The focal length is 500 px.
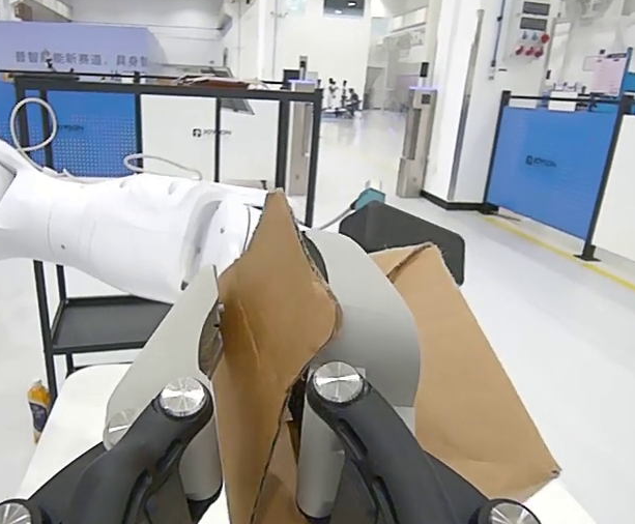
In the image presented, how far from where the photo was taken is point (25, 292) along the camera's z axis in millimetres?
2388

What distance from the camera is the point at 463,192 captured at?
4401mm

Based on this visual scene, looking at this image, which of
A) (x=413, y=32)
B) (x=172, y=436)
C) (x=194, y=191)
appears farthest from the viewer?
(x=413, y=32)

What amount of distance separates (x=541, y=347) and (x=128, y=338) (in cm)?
185.0

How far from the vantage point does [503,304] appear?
2798 millimetres

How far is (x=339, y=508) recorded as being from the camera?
87mm

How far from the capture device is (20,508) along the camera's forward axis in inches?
2.74

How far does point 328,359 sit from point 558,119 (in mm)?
4300

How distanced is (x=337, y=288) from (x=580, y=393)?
87.61 inches

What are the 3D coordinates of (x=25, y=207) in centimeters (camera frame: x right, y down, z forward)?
(-27.5, -4.6, 43.5)

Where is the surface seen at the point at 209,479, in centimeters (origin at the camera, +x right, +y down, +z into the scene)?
(-2.1, 4.1, 8.9)

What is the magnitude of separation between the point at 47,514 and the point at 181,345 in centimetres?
4.0

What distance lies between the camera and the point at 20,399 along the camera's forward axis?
1623 millimetres

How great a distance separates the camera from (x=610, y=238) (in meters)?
3.464

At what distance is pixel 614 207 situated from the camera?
11.221 ft

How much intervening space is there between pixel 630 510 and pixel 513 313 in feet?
4.371

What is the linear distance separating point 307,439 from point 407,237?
185 mm

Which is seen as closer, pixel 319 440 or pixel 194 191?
pixel 319 440

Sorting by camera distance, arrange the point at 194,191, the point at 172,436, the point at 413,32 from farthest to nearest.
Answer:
the point at 413,32, the point at 194,191, the point at 172,436

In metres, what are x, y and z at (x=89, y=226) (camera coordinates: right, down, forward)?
(-0.212, -0.028, 0.431)

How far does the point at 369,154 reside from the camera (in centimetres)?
525.4
